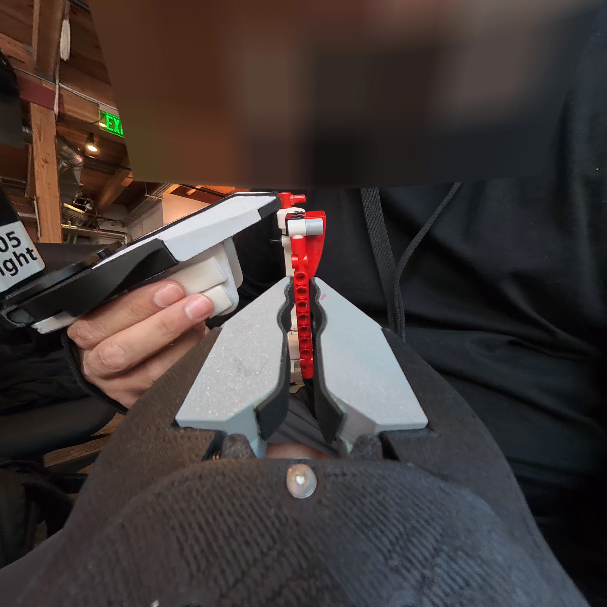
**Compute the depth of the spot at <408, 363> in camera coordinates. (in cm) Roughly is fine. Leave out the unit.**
8

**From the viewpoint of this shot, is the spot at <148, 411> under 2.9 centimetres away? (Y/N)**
N

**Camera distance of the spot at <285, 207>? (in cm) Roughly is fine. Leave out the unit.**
14

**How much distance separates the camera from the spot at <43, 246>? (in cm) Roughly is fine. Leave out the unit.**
101

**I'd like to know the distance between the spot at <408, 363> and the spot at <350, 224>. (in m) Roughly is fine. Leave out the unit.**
0.19

